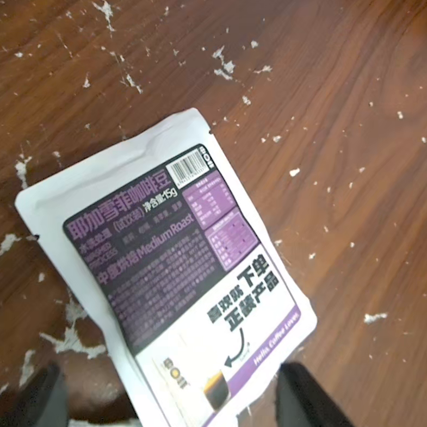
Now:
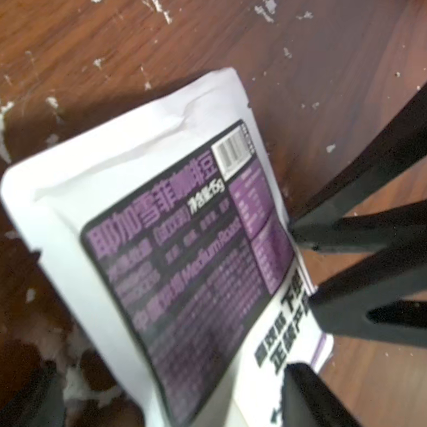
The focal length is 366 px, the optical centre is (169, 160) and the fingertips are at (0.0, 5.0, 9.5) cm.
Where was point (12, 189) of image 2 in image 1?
[21, 202]
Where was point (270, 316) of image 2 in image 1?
[225, 287]
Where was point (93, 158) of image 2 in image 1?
[73, 181]
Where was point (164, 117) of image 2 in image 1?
[128, 150]
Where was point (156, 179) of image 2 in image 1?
[117, 191]
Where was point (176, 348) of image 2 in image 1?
[130, 298]
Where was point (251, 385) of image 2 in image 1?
[203, 333]
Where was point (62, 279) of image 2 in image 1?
[53, 254]
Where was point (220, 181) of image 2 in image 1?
[173, 189]
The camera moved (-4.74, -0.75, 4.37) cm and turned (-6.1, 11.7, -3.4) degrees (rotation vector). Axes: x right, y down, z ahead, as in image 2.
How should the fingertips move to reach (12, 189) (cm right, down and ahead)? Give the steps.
Same point in image 1: (21, 202)
Lens distortion: small
Without the rotation = (21, 202) rotated by (6.1, -11.7, 3.4) degrees = (-75, 153)
Disparity in x = -75 - 12 = -87 px
Pixels from centre = -75 - 169 = -244 px
Depth = (focal length · move right - pixels from centre · move ahead) / disparity = (366 · (-4.74) - (-244) · 4.37) / (-87) = (-1734.84 - (-1066.28)) / (-87) = -668.56 / (-87) = 7.7 cm
Right of the camera = (x - centre x) · depth / focal length = (12 - 169) · 7.7 / 366 = -3.3 cm
Down from the camera = (y - centre y) · depth / focal length = (189 - 160) · 7.7 / 366 = 0.6 cm
Offset = (right, down, depth) - fingertips = (-3.3, 0.6, 7.7) - (0.0, 5.0, 9.5) = (-3.3, -4.4, -1.8) cm
If I closed now, would that point be between the fingertips? no
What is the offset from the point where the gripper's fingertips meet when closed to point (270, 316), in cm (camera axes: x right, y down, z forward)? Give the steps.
Same point in image 1: (225, 287)
Lens distortion: small
Without the rotation = (225, 287) rotated by (6.1, -11.7, 3.4) degrees = (143, 245)
Disparity in x = 143 - 270 = -127 px
Pixels from centre = 143 - 169 = -26 px
Depth = (focal length · move right - pixels from centre · move ahead) / disparity = (366 · (-4.74) - (-26) · 4.37) / (-127) = (-1734.84 - (-113.62)) / (-127) = -1621.22 / (-127) = 12.8 cm
Right of the camera ≈ 3.5 cm
Down from the camera ≈ 5.1 cm
Offset = (right, down, depth) - fingertips = (3.5, 5.1, 12.8) - (0.0, 5.0, 9.5) = (3.5, 0.1, 3.3) cm
If I closed now, would that point be between the fingertips? no
